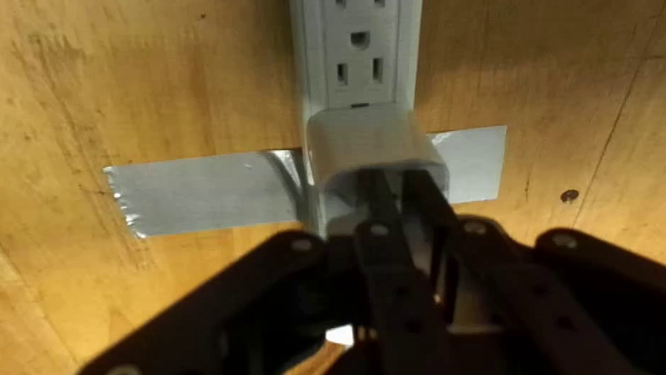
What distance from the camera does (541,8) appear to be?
0.213 m

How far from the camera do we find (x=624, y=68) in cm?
23.6

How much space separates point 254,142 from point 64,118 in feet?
0.265

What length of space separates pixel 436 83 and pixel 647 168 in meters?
0.133

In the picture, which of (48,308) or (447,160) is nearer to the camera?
(447,160)

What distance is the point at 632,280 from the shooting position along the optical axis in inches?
4.30

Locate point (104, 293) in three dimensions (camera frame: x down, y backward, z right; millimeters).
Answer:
(60, -293, -130)

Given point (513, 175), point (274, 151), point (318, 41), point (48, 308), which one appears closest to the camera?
point (318, 41)

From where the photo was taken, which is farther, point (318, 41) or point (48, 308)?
point (48, 308)

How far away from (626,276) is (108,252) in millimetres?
242

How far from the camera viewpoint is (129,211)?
0.256 metres

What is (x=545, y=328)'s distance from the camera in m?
0.088

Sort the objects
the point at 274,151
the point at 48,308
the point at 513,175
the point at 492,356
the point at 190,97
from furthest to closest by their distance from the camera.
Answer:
the point at 48,308
the point at 513,175
the point at 274,151
the point at 190,97
the point at 492,356

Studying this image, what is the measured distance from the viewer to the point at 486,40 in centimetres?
21.9

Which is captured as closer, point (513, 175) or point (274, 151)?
point (274, 151)

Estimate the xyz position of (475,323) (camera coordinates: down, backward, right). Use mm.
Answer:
(29, -111, 30)

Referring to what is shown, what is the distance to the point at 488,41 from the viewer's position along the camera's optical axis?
0.719 feet

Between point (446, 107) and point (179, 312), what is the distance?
0.175m

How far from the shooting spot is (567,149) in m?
0.263

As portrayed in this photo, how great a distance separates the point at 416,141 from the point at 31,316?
25.3 cm

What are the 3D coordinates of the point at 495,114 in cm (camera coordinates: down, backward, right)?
(-3.4, -24.4, 7.5)

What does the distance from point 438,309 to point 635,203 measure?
0.825 feet

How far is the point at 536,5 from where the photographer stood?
0.693 feet
